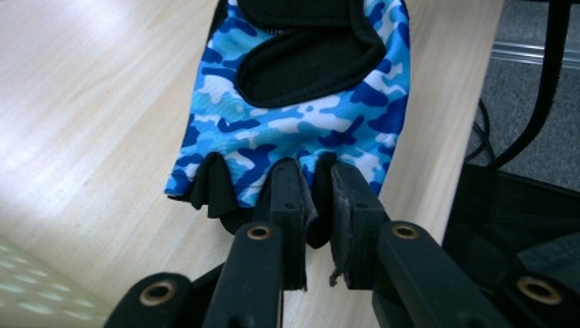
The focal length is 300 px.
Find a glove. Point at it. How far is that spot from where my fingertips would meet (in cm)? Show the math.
Where the fingertips would meet: pixel (315, 183), depth ≈ 11.4 cm
Glove: pixel (301, 88), depth ≈ 10.0 cm
Ahead = object depth - fingertip depth = 10.0 - 11.4 = -1.4 cm
Right of the fingertips ≈ -0.6 cm
Down from the fingertips ≈ -3.3 cm
Straight-line distance = √(ahead² + right² + down²) = √((-1.4)² + (-0.6)² + (-3.3)²) = 3.6 cm
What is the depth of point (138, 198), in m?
0.164
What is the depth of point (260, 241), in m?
0.065
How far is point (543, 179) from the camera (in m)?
0.704
